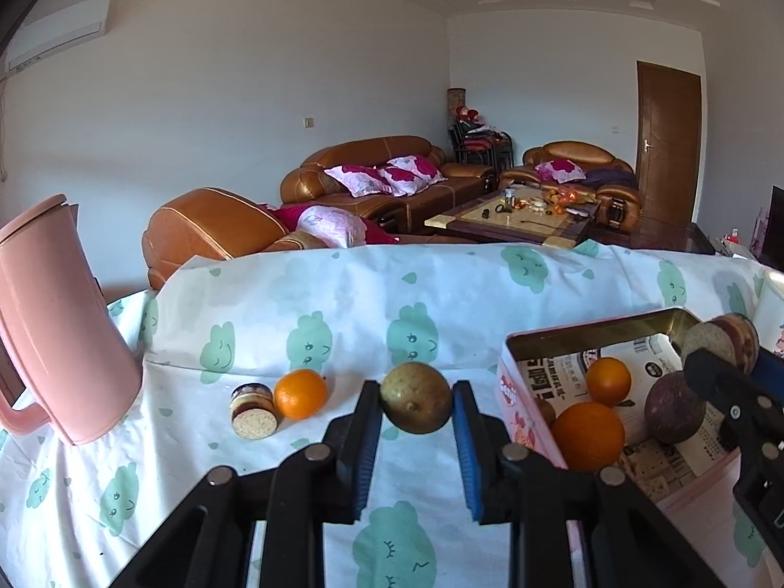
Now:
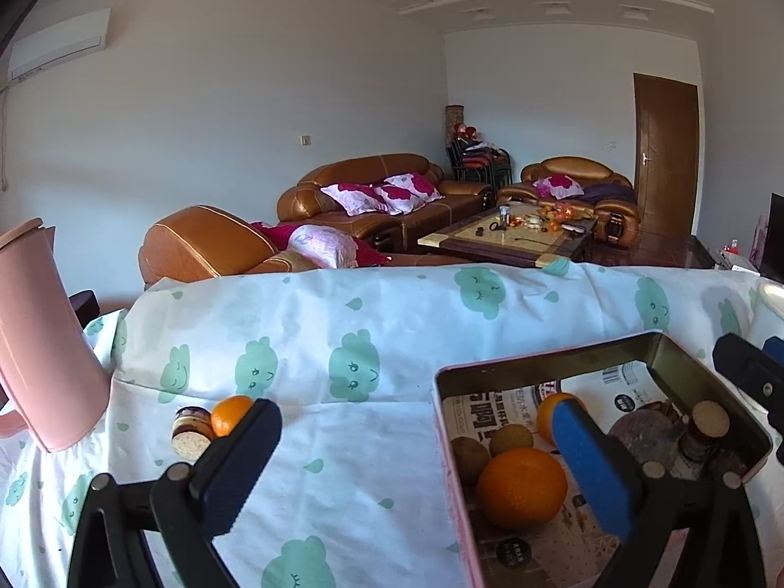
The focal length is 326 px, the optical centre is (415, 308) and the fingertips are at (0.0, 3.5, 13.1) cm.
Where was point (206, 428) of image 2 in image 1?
[269, 404]
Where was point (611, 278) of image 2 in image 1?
[636, 259]
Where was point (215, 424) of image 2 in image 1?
[280, 399]
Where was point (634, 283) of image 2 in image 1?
[656, 265]
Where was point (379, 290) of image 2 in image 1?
[433, 265]
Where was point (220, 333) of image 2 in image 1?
[269, 309]
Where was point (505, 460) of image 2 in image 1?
[575, 412]
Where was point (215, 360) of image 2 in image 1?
[264, 336]
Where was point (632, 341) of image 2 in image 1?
[656, 316]
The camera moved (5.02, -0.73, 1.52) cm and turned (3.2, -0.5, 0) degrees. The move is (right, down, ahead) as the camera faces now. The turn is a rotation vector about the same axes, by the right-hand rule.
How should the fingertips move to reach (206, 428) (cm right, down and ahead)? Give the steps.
Same point in image 1: (269, 404)
Lens distortion: too large to triangulate
Depth ~ 18.8 cm
Right of the camera ~ -15.0 cm
Down from the camera ~ 8.6 cm
Offset = (right, down, depth) - fingertips = (-15.0, 8.6, 18.8) - (0.0, 3.5, 13.1) = (-15.0, 5.1, 5.7) cm
Would closing now pinch that exact spot? no
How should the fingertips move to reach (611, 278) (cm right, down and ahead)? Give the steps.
Same point in image 1: (636, 259)
Lens distortion: too large to triangulate
Depth ~ 27.6 cm
Right of the camera ~ 19.2 cm
Down from the camera ~ -3.0 cm
Offset = (right, down, depth) - fingertips = (19.2, -3.0, 27.6) - (0.0, 3.5, 13.1) = (19.2, -6.5, 14.5) cm
Would closing now pinch that exact spot? no
